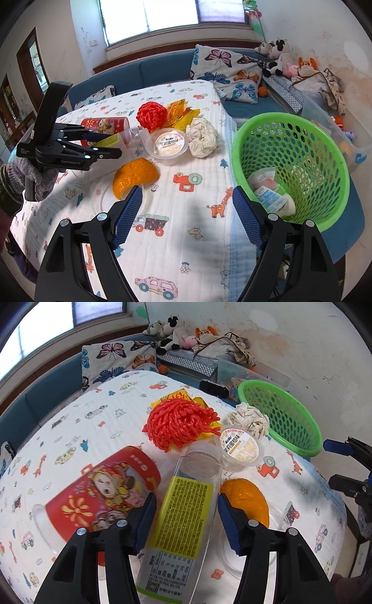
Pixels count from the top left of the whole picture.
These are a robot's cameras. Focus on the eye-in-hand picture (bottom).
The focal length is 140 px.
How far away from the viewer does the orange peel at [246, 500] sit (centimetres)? Around 13.2 centimeters.
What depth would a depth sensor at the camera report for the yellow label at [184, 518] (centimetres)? Around 9.7 centimeters.
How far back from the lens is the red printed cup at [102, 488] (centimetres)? Around 9.3 centimeters.
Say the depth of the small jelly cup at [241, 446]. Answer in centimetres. Around 17.5 centimeters.
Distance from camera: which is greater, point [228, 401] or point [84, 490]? Point [228, 401].
